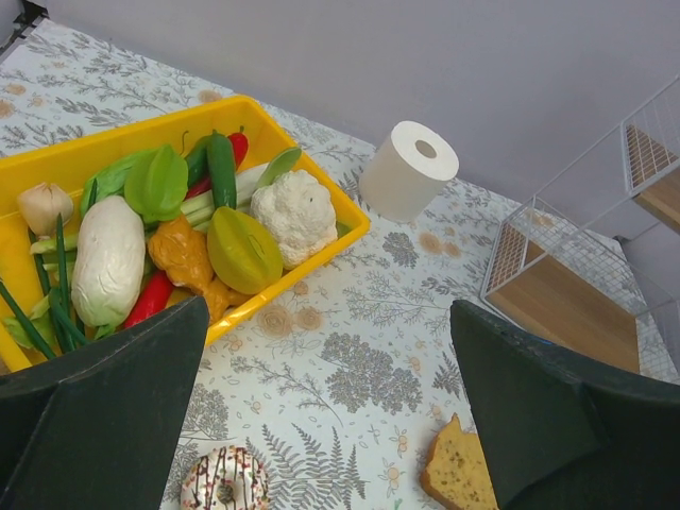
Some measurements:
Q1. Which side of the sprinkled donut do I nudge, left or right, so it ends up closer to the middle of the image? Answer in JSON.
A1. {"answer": "left"}

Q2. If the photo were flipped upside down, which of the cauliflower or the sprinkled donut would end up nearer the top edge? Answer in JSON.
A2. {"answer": "the sprinkled donut"}

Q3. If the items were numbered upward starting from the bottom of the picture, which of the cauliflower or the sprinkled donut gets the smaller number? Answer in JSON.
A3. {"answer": "the sprinkled donut"}

